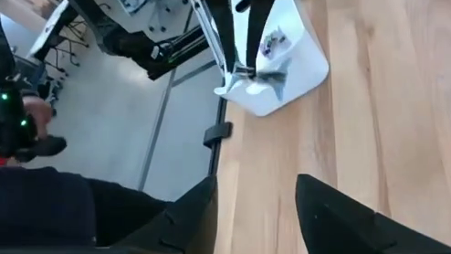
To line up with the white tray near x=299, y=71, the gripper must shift right.
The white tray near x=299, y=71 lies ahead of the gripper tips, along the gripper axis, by 26.4 cm.
